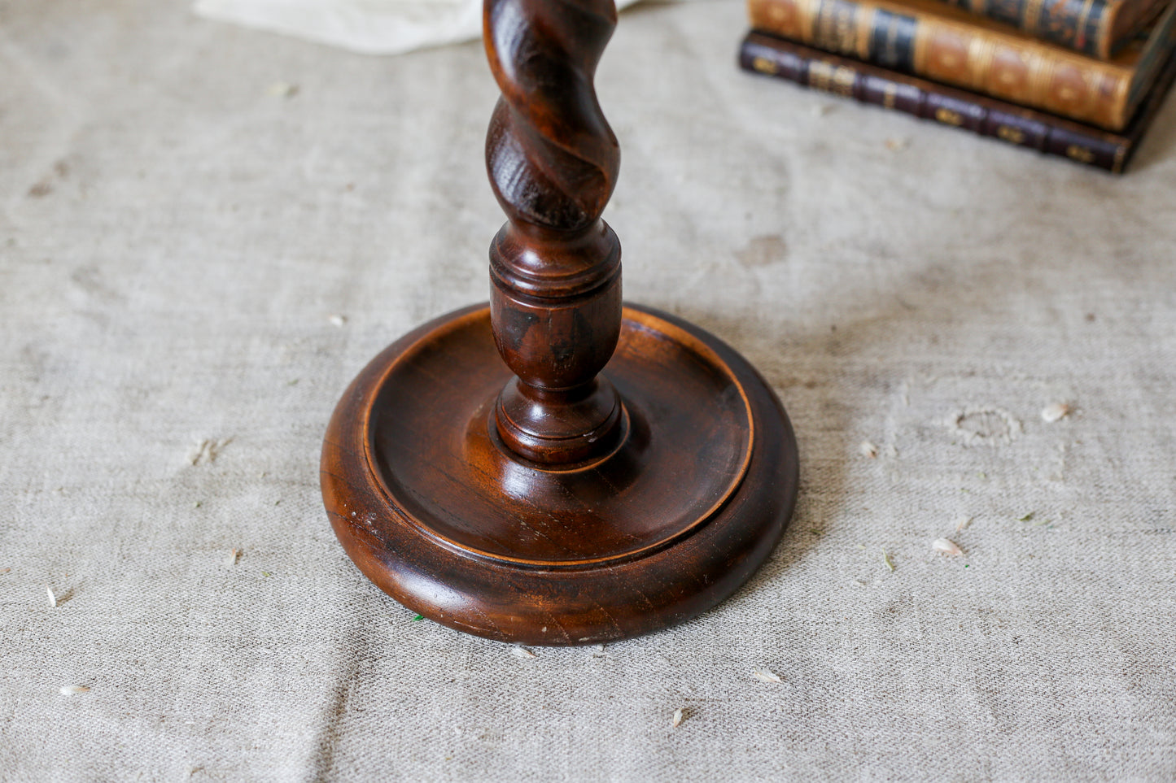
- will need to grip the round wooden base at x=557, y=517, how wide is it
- Roughly 5 in
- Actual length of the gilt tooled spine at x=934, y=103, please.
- Roughly 6 in
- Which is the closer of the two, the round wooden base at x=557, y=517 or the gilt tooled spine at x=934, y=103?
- The round wooden base
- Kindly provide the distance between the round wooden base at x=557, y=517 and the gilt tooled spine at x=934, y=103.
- Roughly 11 in
